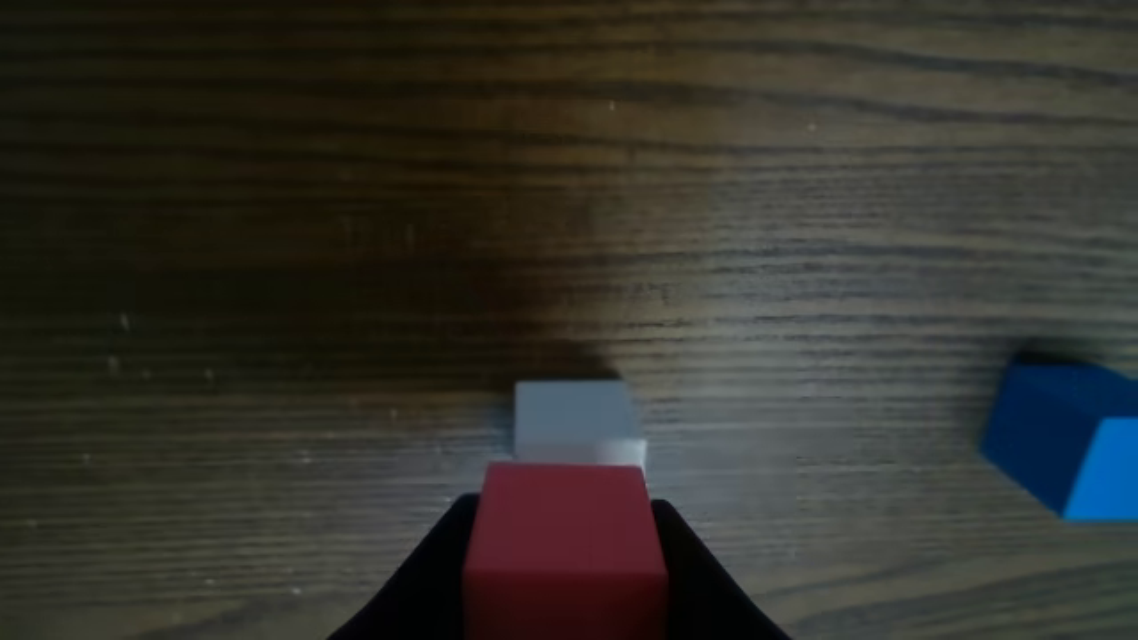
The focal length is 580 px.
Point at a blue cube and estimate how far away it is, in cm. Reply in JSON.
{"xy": [1067, 438], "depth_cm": 12.4}
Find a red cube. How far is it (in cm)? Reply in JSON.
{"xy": [568, 534], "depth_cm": 8.0}
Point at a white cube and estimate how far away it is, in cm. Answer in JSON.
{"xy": [578, 424], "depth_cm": 11.6}
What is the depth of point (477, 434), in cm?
13.8
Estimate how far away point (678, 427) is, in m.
0.141
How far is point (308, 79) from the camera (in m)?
0.110
